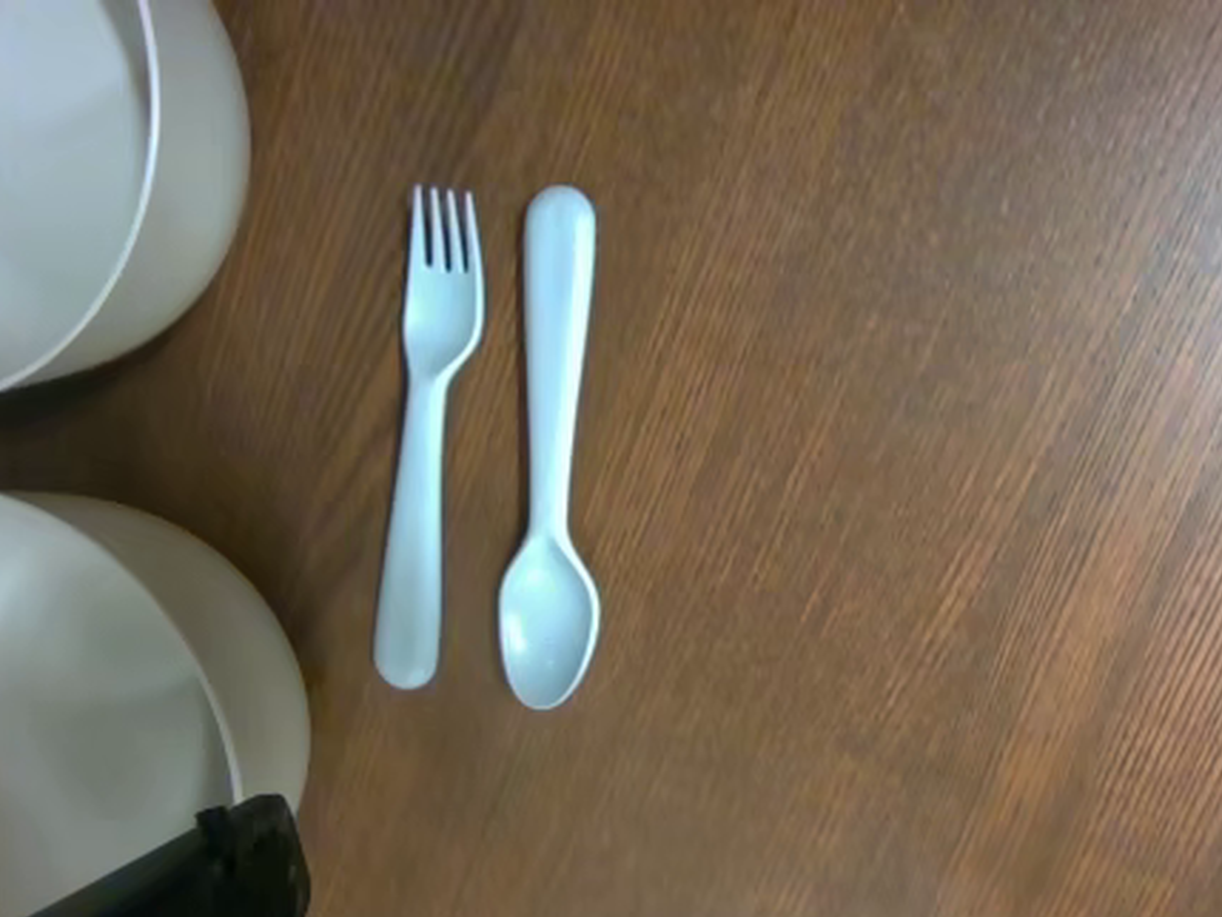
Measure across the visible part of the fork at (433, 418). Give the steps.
Actual span ~ 16.2 cm
Edge pixels: (410, 688), (454, 192)
Span in the image = sqrt((454 - 410)**2 + (688 - 192)**2) = 498 px
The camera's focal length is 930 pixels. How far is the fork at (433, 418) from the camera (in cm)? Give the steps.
Depth = focal length * actual span / span in the image = 930 * 16.2 / 498 = 30.3 cm
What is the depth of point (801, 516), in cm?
28.9
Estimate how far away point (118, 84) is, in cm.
29.6
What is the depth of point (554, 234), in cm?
27.8
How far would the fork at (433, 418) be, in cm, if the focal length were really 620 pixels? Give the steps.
Depth = focal length * actual span / span in the image = 620 * 16.2 / 498 = 20.2 cm
